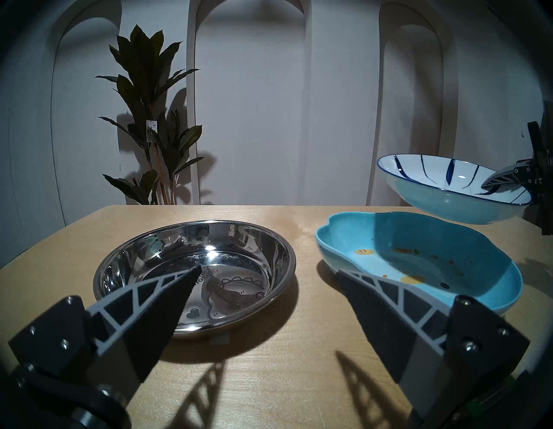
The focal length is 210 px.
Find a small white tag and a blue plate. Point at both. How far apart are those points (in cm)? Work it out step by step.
Small white tag: at (150, 124), depth ≈ 113.9 cm
Blue plate: at (446, 258), depth ≈ 25.6 cm
Gap in the image plane ≈ 111.4 cm
Depth gap = 113.9 - 25.6 = 88.3 cm
Straight-line distance = √(gap in the image plane² + depth gap²) = √(111.4² + 88.3²) = 142.2 cm
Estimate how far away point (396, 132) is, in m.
1.650
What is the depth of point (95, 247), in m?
0.294
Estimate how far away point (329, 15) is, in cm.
118.2
